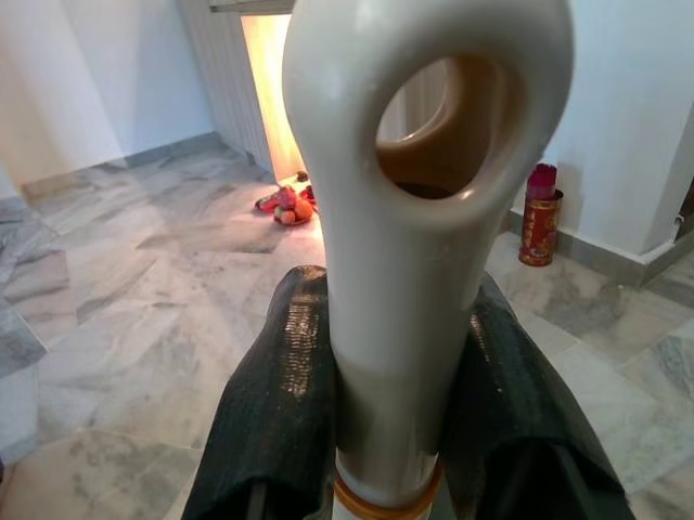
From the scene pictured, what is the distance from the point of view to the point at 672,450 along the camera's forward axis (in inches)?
33.08

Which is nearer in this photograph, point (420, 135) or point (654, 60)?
point (420, 135)

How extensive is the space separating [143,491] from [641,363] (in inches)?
42.95

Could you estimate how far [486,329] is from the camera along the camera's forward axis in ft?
0.24

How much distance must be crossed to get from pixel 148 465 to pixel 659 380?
1.10 meters

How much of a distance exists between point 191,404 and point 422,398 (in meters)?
1.09

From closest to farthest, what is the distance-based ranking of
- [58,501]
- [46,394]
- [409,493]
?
[409,493] < [58,501] < [46,394]

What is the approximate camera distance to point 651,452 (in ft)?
2.76

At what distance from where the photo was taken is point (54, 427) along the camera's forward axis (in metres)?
1.03

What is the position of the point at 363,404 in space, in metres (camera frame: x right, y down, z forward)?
(0.002, 0.023, 0.070)

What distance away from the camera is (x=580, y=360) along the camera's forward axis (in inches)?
39.67

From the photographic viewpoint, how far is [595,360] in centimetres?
100.4

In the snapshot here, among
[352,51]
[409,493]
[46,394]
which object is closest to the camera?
[352,51]

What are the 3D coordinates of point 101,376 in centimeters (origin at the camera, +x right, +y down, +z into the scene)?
(-65.0, 30.8, 114.5)

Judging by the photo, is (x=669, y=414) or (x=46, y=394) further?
(x=46, y=394)

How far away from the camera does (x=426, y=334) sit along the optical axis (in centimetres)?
6.0

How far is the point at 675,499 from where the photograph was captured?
786mm

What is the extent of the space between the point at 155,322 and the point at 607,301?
4.148 ft

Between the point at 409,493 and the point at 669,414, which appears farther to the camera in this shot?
the point at 669,414

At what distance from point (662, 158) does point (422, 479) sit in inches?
47.69

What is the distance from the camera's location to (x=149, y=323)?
1306 millimetres

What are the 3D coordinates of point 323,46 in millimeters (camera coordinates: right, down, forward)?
(-4, -28, 58)

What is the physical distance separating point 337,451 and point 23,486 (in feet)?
3.81
